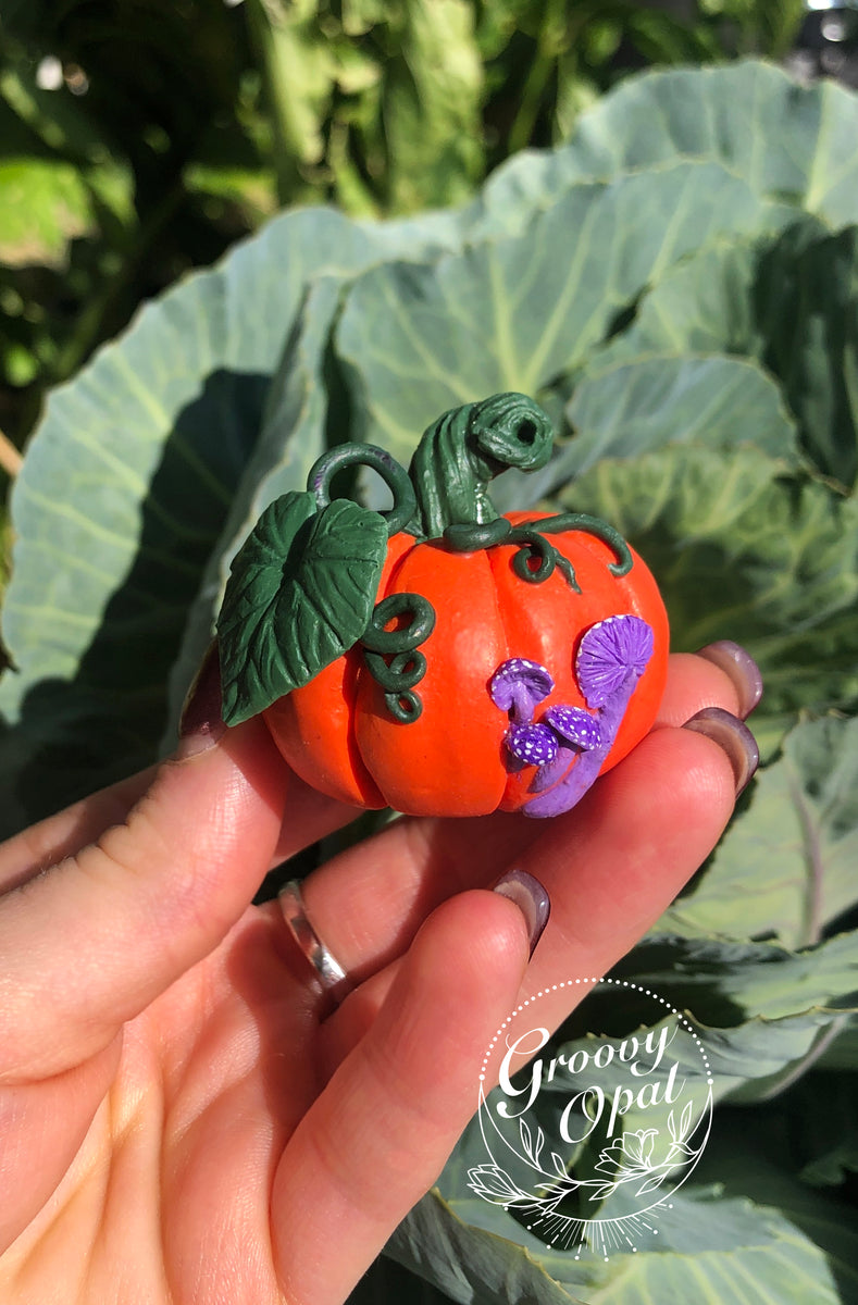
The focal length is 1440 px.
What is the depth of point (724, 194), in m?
0.259
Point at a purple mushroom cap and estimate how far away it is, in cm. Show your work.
Position in the image: (611, 657)
Endpoints: (584, 697), (639, 618)
Apparent span = sqrt((639 - 584)^2 + (697 - 618)^2) = 96 px
Physical span: about 1.1 cm
Distance = focal length * physical span / apparent span = 1440 * 1.1 / 96 = 16.5 cm
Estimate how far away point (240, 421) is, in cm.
27.4
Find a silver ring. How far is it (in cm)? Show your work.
Position in the image: (312, 942)
Endpoints: (283, 886), (342, 999)
Apparent span = sqrt((342 - 283)^2 + (999 - 886)^2) = 127 px
Physical span: about 1.8 cm
Distance = focal length * physical span / apparent span = 1440 * 1.8 / 127 = 20.4 cm
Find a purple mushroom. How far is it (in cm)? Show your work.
Position in the image: (564, 724)
Endpoints: (523, 810), (630, 614)
Apparent span = sqrt((630 - 523)^2 + (810 - 614)^2) = 223 px
Physical span: about 2.5 cm
Distance = focal length * physical span / apparent span = 1440 * 2.5 / 223 = 16.1 cm
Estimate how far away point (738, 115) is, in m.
0.283
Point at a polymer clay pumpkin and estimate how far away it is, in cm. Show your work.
Position in the image: (445, 633)
Endpoints: (226, 598), (663, 665)
Apparent span = sqrt((663 - 226)^2 + (665 - 598)^2) = 442 px
Physical span: about 5.1 cm
Distance = focal length * physical span / apparent span = 1440 * 5.1 / 442 = 16.6 cm
